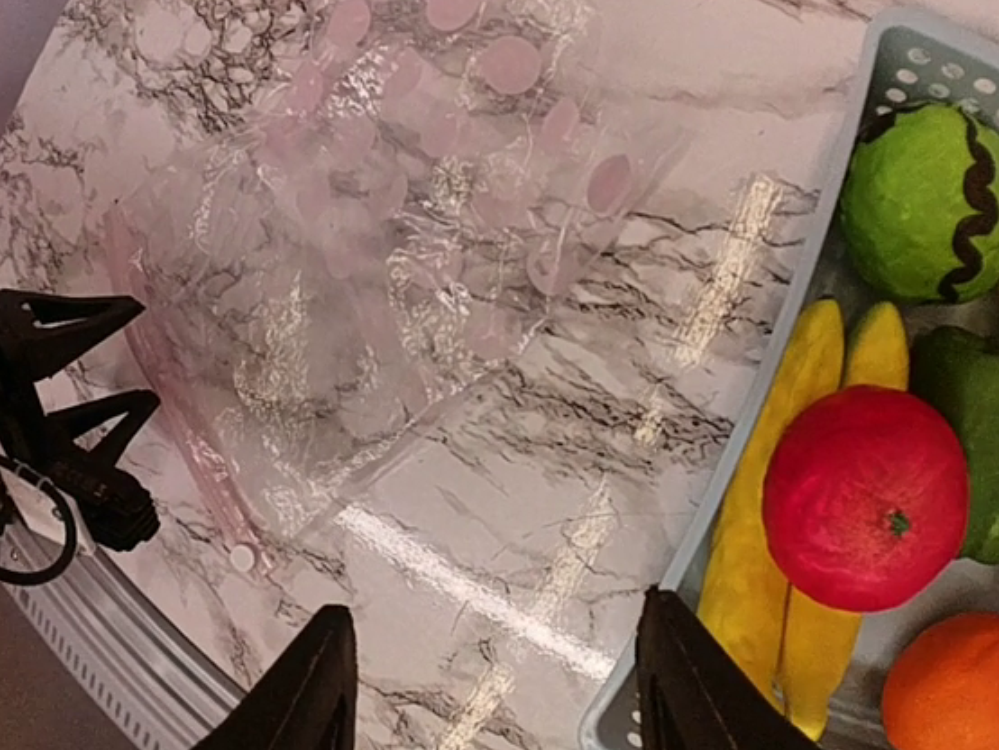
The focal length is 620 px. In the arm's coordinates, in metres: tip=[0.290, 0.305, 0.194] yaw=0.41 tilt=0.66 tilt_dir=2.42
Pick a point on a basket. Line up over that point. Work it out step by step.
Basket: pixel (920, 56)
Spot straight below the gripper: (614, 486)
Error right in the picture ≈ 0.135 m
Error up in the picture ≈ 0.158 m
Picture right, in the arm's axes = (cos(yaw), sin(yaw)) = (cos(0.41), sin(0.41)) = (0.917, 0.399)
Picture up, in the arm's axes = (-sin(yaw), cos(yaw)) = (-0.399, 0.917)
Move = error right × picture right + error up × picture up = 0.135 × (0.917, 0.399) + 0.158 × (-0.399, 0.917) = (0.061, 0.199) m
Target = tip + move = (0.290, 0.305) + (0.061, 0.199) = (0.351, 0.504) m
Distance to move = √(0.061² + 0.199²) = 0.208 m
Already lined up (within 0.02 m)? 0.208 ≥ 0.02, so no
